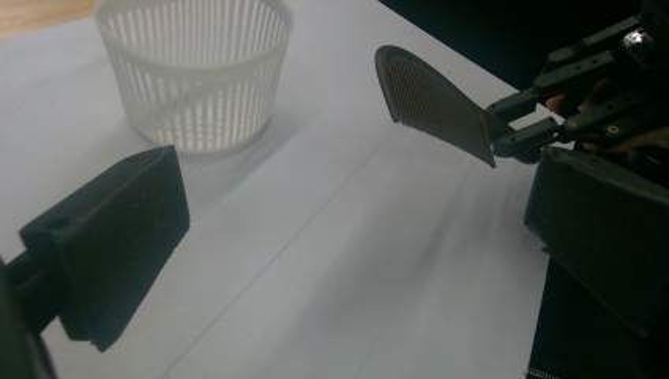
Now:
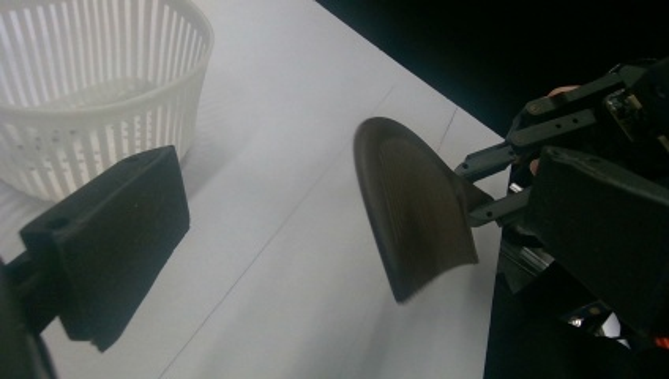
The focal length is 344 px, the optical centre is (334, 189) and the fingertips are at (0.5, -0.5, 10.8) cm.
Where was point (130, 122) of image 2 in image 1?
[226, 89]
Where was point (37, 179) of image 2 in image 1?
[160, 136]
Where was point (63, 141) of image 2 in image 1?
[180, 107]
